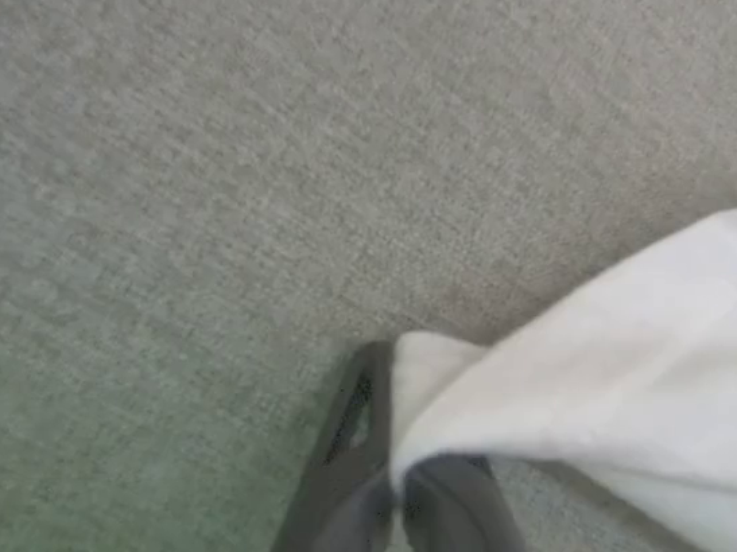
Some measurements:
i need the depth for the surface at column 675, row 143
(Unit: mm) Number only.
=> 134
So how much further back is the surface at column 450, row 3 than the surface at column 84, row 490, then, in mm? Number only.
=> 32
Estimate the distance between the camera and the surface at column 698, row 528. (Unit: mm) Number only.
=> 111
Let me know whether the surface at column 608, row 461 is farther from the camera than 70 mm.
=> Yes.
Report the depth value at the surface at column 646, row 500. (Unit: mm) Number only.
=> 108
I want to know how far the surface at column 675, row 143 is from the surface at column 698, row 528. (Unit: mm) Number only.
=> 75
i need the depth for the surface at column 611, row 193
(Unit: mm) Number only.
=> 125
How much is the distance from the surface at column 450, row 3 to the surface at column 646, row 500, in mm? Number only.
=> 93
